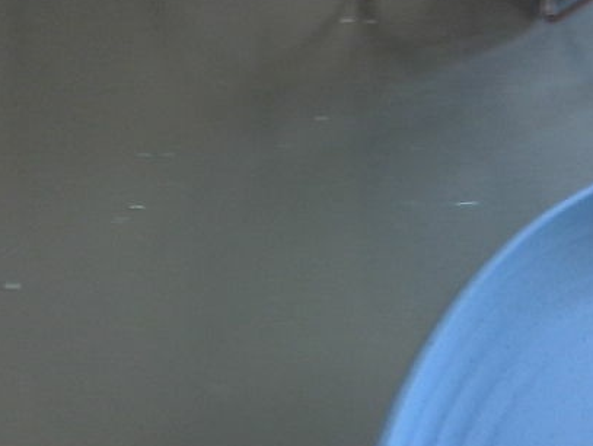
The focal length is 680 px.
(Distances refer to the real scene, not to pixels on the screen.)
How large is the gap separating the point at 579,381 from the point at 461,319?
4.6cm

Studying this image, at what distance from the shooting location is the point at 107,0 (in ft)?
0.856

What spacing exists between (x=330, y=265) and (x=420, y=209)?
4.7cm

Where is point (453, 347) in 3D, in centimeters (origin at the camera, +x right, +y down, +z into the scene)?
(3.9, 3.1, 16.7)

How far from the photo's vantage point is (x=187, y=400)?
250mm

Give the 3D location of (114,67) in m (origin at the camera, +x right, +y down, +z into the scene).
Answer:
(-0.069, -0.058, 0.258)

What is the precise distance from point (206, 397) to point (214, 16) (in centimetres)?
14.8

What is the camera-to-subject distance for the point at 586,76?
0.316 m

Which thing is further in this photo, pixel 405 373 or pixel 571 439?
pixel 405 373

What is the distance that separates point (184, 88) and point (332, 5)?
0.073m

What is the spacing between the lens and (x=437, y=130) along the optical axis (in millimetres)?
292

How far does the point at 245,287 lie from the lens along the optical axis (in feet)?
0.858

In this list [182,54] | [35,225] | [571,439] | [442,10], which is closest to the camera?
[571,439]

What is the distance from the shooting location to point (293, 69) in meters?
0.278

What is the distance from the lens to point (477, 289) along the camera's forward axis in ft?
0.549

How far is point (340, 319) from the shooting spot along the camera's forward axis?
27.0 cm

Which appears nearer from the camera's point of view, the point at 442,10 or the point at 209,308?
the point at 209,308

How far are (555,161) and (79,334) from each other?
8.52 inches

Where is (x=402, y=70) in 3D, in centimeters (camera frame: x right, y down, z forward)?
(4.5, -6.4, 29.1)

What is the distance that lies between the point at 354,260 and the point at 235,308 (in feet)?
0.173

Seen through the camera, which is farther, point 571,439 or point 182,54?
point 182,54

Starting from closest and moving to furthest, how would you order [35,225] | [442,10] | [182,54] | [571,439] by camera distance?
[571,439]
[35,225]
[182,54]
[442,10]

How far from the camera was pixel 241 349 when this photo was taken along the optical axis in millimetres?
258
